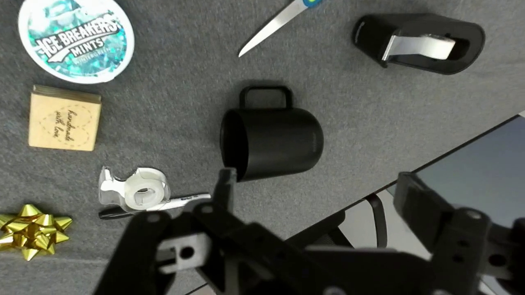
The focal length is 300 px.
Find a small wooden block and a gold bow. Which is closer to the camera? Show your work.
Small wooden block: at (63, 119), depth ≈ 26.6 cm
Gold bow: at (33, 231), depth ≈ 32.2 cm
Compare the depths: 26.6 < 32.2
Answer: small wooden block
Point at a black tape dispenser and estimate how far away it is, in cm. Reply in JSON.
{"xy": [418, 42], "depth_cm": 33.1}
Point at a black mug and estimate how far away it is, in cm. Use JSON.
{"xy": [283, 141], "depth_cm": 31.9}
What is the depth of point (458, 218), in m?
0.112
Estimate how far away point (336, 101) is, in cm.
42.5
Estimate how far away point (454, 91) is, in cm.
53.0
